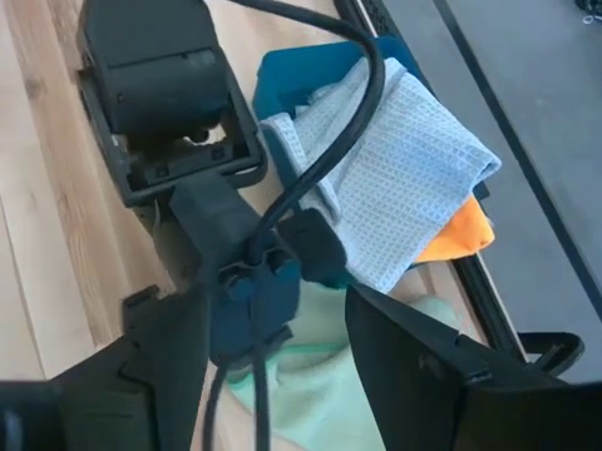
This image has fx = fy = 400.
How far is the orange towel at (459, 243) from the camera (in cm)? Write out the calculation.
Actual size ≈ 3.7 cm
Edges: (442, 228), (473, 255)
Apparent size = √((473 - 442)² + (255 - 228)²) = 41 px
Distance = focal length · actual size / apparent size = 400 · 3.7 / 41 = 36.1 cm
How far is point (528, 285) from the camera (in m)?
1.545
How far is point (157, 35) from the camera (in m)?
0.205
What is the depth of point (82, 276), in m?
0.368
